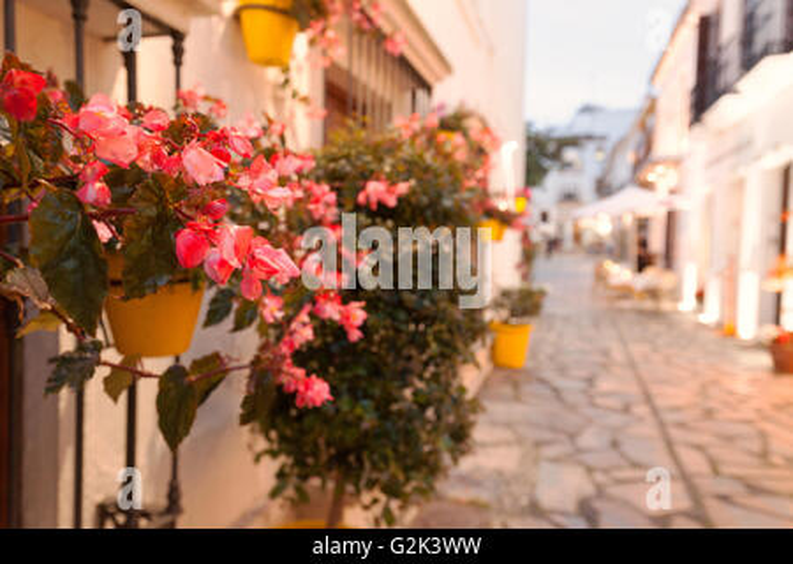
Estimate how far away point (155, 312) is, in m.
1.317
